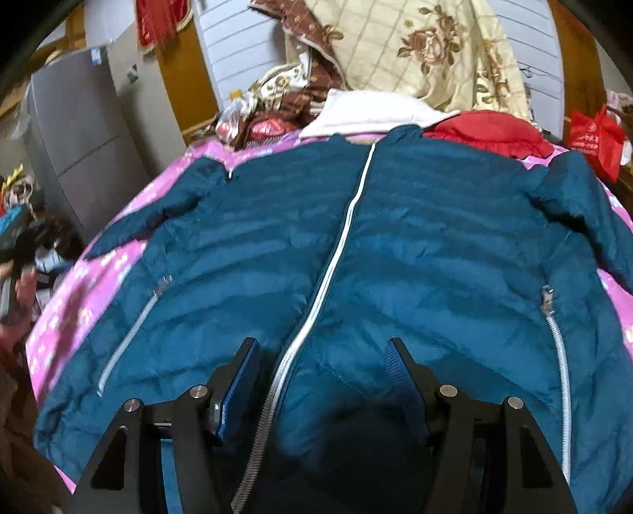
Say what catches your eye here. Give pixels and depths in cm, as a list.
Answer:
- dark teal puffer jacket (395,245): 18.9 cm
- red cushion (490,133): 37.7 cm

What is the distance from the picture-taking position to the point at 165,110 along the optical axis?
3.322ft

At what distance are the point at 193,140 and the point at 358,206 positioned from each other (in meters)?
1.042

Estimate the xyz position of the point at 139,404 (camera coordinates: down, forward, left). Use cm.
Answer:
(4.4, 6.1, 6.3)

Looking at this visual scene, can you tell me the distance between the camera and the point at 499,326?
0.118 metres

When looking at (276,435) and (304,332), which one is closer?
(276,435)

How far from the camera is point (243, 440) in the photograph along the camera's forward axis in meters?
0.100

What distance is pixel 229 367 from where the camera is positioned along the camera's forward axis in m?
0.090

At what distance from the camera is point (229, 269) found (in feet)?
0.665

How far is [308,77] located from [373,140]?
0.508 meters

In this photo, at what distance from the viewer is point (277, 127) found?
2.428 ft

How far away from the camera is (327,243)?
0.707 feet

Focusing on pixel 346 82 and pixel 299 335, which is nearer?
pixel 299 335

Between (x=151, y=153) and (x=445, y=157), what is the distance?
1.835 metres

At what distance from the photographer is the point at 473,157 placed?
30.1 centimetres

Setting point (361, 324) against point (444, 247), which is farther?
point (444, 247)

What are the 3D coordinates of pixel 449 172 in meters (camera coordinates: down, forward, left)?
(-0.149, 0.277, -0.179)

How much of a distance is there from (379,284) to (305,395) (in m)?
0.088
